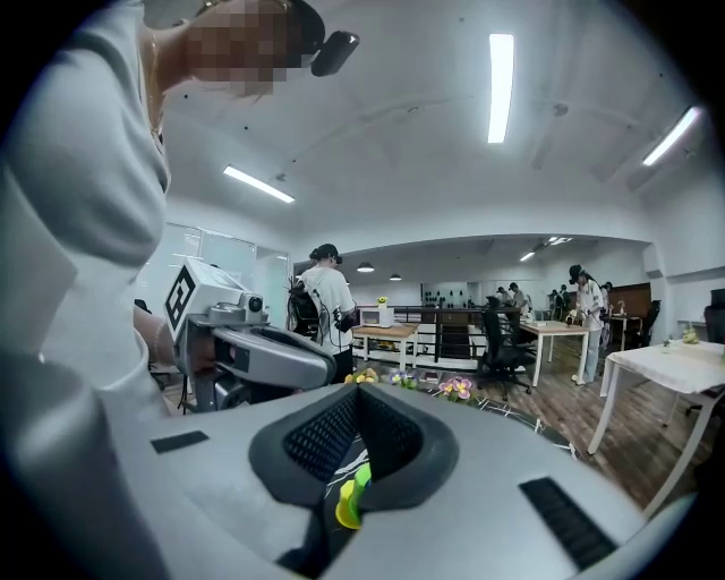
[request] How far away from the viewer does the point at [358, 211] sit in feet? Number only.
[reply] 9.9
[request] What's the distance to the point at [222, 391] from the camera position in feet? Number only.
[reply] 0.4
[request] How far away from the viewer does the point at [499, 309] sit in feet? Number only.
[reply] 5.4
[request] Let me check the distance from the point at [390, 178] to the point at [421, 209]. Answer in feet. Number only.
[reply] 2.5
